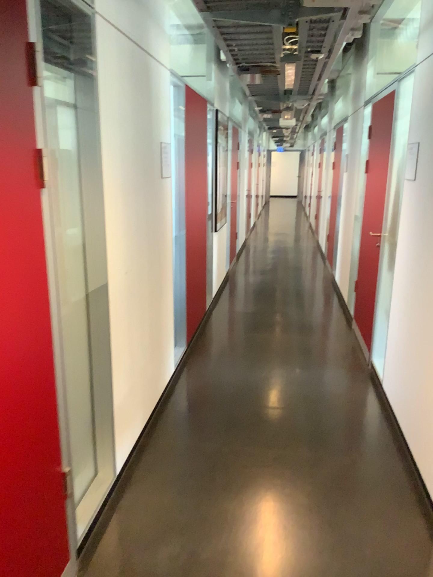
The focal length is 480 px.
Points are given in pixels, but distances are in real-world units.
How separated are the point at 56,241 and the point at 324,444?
6.40 ft

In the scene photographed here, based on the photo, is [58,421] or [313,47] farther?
[313,47]

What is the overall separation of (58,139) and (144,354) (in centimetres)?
134

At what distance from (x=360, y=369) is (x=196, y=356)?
133 centimetres

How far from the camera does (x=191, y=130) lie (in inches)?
149

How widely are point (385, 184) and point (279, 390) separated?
1.73 m

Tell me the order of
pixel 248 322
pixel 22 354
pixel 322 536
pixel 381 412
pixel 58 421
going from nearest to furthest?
pixel 22 354 → pixel 58 421 → pixel 322 536 → pixel 381 412 → pixel 248 322

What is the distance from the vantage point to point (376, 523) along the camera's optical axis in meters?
2.17

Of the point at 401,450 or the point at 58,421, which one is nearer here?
the point at 58,421

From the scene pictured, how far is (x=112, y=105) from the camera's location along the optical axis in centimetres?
203

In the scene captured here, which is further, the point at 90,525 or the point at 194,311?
the point at 194,311

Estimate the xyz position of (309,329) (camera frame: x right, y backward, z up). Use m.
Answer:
(0.91, -4.68, -0.46)

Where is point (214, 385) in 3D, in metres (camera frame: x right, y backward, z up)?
(-0.01, -3.49, -0.75)

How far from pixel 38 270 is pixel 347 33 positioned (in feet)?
8.06

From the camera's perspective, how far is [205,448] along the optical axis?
2.72 meters

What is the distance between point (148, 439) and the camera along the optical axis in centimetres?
281

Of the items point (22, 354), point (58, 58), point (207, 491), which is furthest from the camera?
point (207, 491)

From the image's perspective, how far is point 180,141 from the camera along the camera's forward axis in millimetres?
3502

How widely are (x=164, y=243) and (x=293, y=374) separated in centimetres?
146

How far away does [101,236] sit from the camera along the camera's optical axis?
2090mm

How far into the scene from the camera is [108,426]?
2.29 m

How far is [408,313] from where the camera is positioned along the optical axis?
9.43ft

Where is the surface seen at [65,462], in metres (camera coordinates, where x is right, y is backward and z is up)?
(-0.53, -1.69, -0.64)
